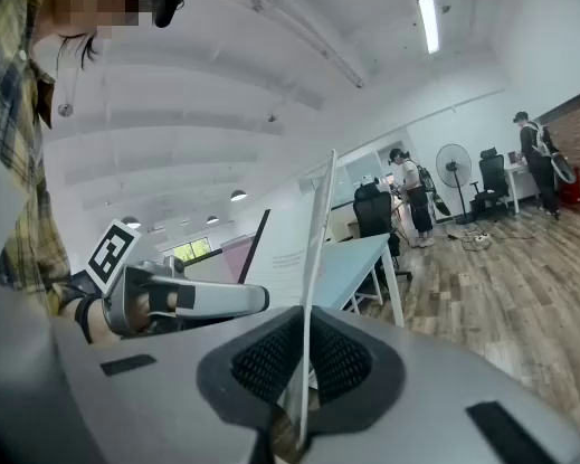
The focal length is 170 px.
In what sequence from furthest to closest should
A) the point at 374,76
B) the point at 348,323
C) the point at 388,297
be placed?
the point at 374,76
the point at 388,297
the point at 348,323

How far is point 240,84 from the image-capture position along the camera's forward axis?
2.423 metres

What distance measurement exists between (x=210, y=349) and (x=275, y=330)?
0.033 meters

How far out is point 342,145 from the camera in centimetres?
368.0

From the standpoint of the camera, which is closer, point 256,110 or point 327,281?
point 327,281

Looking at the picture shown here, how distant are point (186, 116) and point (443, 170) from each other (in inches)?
200.97

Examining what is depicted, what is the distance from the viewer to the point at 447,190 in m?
2.425

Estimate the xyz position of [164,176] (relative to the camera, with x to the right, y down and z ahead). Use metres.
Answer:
(-3.339, -1.425, 3.855)

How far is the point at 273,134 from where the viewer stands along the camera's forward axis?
4.250 metres

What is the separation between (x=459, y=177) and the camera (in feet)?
6.736

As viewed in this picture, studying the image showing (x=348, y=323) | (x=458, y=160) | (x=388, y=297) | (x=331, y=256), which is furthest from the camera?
(x=458, y=160)

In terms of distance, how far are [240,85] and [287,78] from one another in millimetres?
902

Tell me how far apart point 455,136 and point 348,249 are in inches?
137.31

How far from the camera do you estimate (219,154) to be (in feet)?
13.786

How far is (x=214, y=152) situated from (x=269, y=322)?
493.3cm

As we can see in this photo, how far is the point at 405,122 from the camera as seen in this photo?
2616mm

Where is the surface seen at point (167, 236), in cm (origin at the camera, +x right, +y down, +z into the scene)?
(-432.3, 18.8, 533.7)

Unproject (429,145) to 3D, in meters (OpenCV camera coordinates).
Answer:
(2.771, -1.730, 2.471)

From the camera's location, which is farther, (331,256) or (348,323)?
(331,256)

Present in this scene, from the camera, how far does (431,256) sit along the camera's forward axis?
1753 mm

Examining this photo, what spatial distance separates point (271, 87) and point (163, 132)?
7.647 ft

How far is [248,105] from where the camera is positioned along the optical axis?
118.65 inches

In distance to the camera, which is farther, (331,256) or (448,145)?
(448,145)
